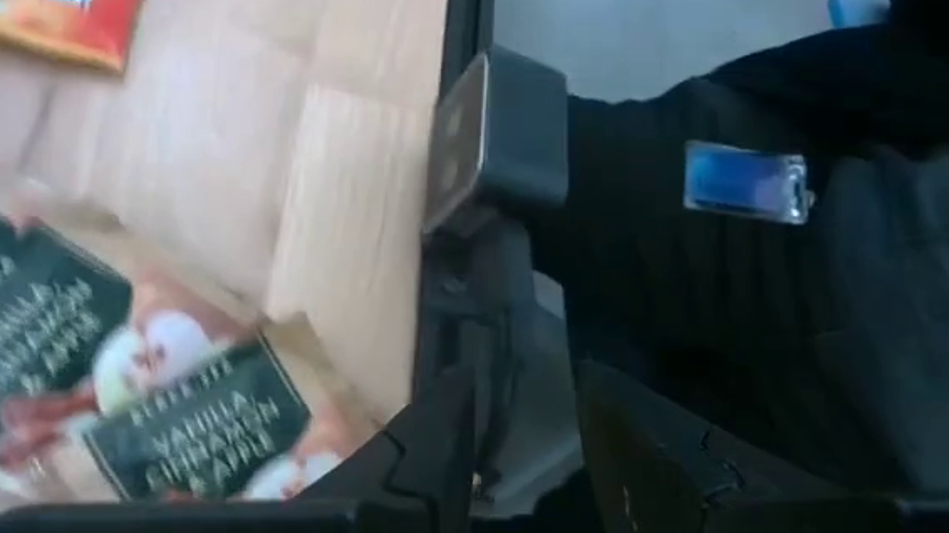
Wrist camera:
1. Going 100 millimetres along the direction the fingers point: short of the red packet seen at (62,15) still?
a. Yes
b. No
b. No
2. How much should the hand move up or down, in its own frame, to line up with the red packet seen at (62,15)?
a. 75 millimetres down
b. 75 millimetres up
b. 75 millimetres up
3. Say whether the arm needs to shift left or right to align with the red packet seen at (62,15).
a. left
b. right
a. left
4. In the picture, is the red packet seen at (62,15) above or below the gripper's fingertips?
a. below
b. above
b. above
